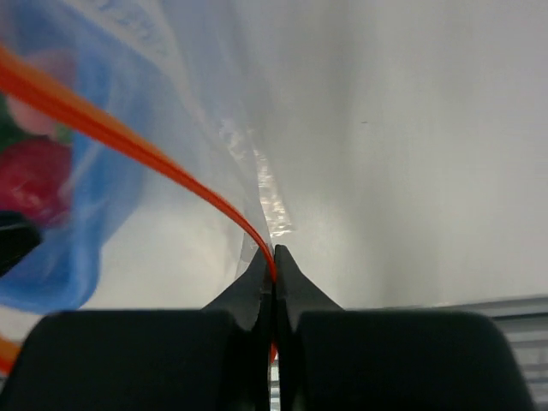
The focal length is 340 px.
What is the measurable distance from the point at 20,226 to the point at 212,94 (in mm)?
205

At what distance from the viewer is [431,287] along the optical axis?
325mm

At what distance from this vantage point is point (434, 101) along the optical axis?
0.899 ft

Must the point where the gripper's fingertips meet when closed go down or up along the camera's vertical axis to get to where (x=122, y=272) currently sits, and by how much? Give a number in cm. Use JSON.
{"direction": "down", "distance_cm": 5.0}

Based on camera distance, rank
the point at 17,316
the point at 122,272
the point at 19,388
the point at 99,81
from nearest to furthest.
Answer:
the point at 19,388 < the point at 99,81 < the point at 122,272 < the point at 17,316

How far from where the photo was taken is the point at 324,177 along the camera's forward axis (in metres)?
0.305

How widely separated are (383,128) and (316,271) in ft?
0.490

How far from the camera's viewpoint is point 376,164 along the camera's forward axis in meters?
0.295

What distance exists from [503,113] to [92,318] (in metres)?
0.324

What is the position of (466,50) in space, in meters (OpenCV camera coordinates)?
(0.148, -0.124, 0.260)

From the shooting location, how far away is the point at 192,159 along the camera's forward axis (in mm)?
315

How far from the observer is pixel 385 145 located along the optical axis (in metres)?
0.289

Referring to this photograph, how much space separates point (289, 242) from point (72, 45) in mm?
255

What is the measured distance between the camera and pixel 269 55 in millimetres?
279

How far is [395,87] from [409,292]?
193 millimetres

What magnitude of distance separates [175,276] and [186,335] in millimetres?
344

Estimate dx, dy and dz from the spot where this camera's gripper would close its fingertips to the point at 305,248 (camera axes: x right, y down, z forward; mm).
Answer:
(29, 19, 180)

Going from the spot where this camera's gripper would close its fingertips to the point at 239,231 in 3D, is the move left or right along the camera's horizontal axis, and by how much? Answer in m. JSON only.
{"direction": "left", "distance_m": 0.036}

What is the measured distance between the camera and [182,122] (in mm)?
305

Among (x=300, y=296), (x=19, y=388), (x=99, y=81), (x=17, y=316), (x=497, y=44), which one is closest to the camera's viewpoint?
(x=19, y=388)

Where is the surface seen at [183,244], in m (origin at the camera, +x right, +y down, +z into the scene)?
(-0.096, 0.036, 0.344)

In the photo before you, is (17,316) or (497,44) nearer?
(497,44)

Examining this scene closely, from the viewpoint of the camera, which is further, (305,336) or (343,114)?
(343,114)

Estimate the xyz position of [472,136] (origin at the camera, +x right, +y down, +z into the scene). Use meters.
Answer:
(0.163, -0.061, 0.278)

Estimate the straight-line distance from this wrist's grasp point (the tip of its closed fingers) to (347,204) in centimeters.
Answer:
17.5

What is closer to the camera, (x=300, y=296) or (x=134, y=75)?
(x=300, y=296)

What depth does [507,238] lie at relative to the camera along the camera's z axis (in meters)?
0.301
